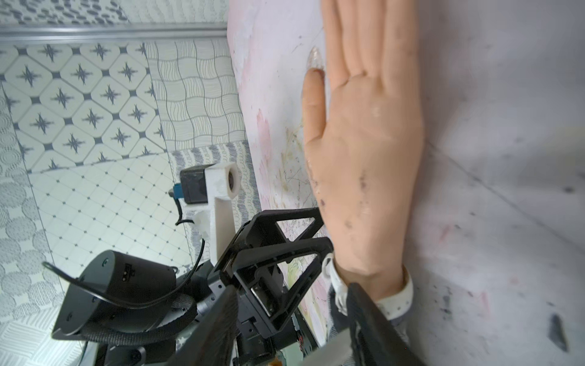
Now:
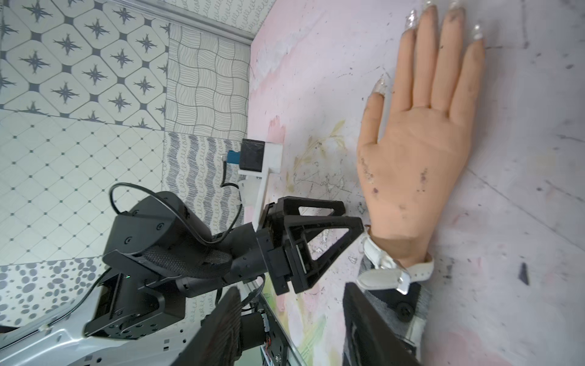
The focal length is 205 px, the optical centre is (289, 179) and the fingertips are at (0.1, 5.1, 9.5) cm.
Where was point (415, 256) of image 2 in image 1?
[385, 285]
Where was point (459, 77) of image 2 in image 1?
[385, 21]
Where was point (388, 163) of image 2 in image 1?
[330, 165]
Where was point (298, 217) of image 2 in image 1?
[252, 253]
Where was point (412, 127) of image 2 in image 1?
[347, 109]
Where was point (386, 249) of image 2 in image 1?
[348, 281]
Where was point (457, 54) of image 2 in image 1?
out of view
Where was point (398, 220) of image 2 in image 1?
[348, 244]
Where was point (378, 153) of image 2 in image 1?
[320, 153]
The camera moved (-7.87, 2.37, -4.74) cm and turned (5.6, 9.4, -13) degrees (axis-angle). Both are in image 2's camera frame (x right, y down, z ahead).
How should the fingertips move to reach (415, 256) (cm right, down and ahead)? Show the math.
In image 1: (385, 285)
Lens distortion: small
With the camera's turn undone = (385, 285) rotated by (-5.6, -9.4, 13) degrees = (323, 321)
Shift in x = 323 - 415 = -92 px
Pixels from centre = 323 - 289 = 34 px
Depth = (focal length * move right - pixels from centre * move ahead) / shift = (205 * (-7.87) - 34 * (-4.74)) / (-92) = (-1613.35 - (-161.16)) / (-92) = -1452.19 / (-92) = 15.8 cm
Right of the camera ~ 9.7 cm
Down from the camera ~ 5.6 cm
From the fingertips = (right, down, depth) - fingertips = (9.7, 5.6, 15.8) - (0.1, 5.1, 9.5) = (9.6, 0.5, 6.3) cm
Between the fingers? no
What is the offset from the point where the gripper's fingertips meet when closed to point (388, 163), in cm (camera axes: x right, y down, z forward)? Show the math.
In image 1: (330, 165)
Lens distortion: small
With the camera's turn undone = (330, 165) rotated by (-5.6, -9.4, 13) degrees = (296, 191)
Shift in x = 296 - 388 = -92 px
Pixels from centre = 296 - 289 = 7 px
Depth = (focal length * move right - pixels from centre * move ahead) / shift = (205 * (-7.87) - 7 * (-4.74)) / (-92) = (-1613.35 - (-33.18)) / (-92) = -1580.17 / (-92) = 17.2 cm
Right of the camera = (x - centre x) * depth / focal length = (388 - 289) * 17.2 / 205 = 8.3 cm
Down from the camera = (y - centre y) * depth / focal length = (163 - 179) * 17.2 / 205 = -1.3 cm
From the fingertips = (right, down, depth) - fingertips = (8.3, -1.3, 17.2) - (0.1, 5.1, 9.5) = (8.2, -6.4, 7.7) cm
Between the fingers? no
